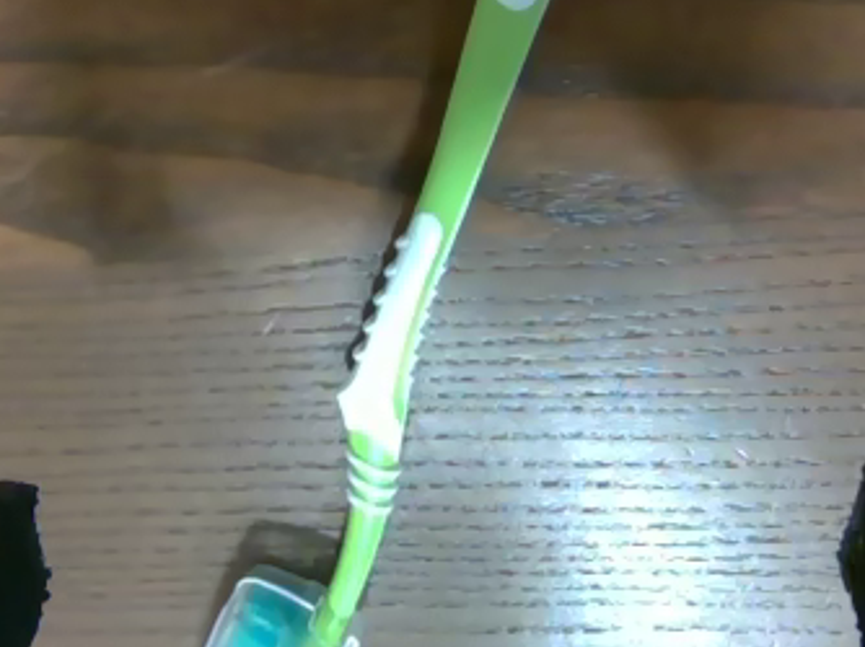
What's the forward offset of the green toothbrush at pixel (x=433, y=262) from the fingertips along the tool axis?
Around 39 mm forward.
